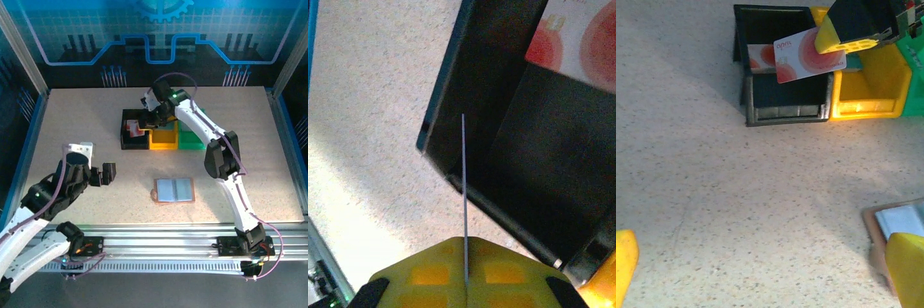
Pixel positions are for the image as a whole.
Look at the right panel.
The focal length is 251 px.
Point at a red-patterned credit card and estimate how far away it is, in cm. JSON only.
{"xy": [808, 56], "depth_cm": 29.4}
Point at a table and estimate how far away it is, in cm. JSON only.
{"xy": [648, 160], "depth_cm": 32.7}
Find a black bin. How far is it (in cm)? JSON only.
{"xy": [786, 114], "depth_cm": 34.6}
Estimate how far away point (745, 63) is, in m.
0.32
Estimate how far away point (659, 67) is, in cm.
39.6
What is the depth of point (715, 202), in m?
0.32
